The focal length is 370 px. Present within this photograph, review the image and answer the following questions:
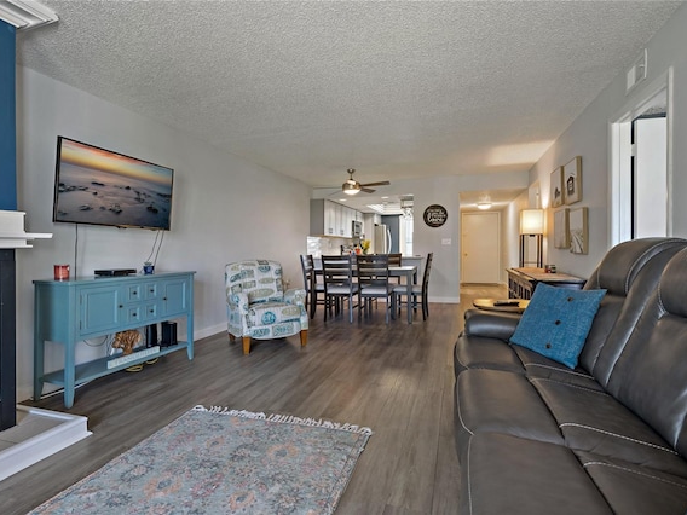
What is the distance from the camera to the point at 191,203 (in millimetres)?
4334

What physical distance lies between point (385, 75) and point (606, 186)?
82.2 inches

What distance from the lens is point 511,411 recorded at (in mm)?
1307

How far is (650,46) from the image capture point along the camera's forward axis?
8.06 ft

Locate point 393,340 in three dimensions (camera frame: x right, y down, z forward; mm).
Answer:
(579, 955, 4244)

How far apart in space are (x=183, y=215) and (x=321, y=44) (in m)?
2.63

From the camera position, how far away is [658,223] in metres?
2.94

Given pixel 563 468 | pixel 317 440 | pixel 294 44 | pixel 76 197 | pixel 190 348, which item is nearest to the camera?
pixel 563 468

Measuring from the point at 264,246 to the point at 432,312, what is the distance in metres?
2.96

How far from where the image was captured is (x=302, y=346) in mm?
3971

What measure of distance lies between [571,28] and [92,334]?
3795 mm

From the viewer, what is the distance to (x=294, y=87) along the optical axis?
3.09 metres

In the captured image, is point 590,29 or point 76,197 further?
point 76,197

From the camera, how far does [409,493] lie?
1.58 m

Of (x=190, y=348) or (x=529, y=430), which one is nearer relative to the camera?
(x=529, y=430)

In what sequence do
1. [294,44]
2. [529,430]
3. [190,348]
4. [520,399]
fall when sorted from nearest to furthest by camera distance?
[529,430] < [520,399] < [294,44] < [190,348]

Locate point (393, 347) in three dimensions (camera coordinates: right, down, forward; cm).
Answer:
(54, 96, 393)

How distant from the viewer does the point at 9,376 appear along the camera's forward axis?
2052 millimetres

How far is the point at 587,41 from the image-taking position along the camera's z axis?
8.03 ft

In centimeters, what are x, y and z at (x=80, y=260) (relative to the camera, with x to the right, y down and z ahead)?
(-224, 2, 312)

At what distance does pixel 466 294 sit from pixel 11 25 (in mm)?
7994

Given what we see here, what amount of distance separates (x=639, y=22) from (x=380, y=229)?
9.20 metres
